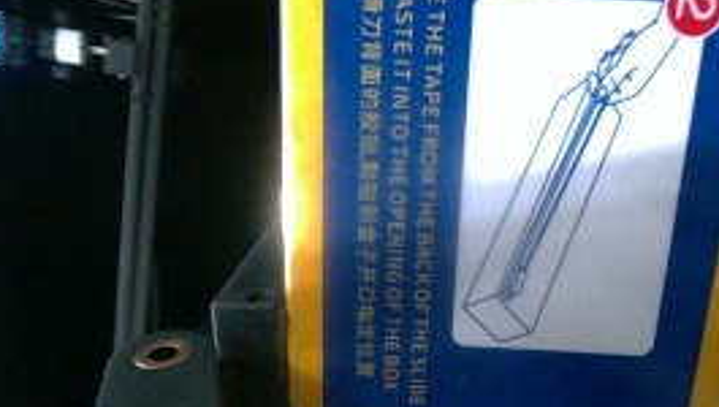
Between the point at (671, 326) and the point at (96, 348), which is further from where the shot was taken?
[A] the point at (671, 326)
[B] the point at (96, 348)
B
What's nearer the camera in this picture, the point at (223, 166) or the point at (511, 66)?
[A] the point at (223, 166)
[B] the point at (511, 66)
B
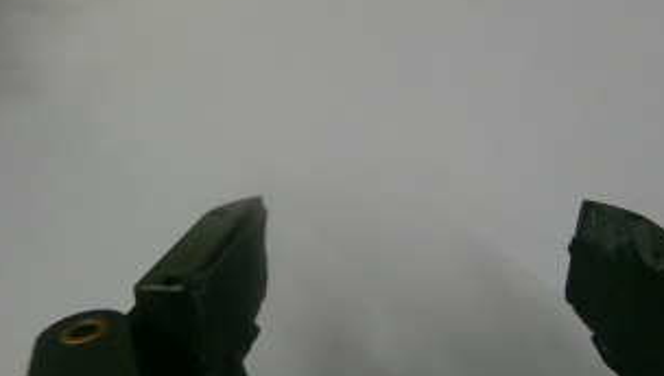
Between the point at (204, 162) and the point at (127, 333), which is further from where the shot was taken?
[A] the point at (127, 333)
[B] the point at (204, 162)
B
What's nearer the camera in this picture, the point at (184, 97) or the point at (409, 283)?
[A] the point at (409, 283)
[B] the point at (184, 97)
A
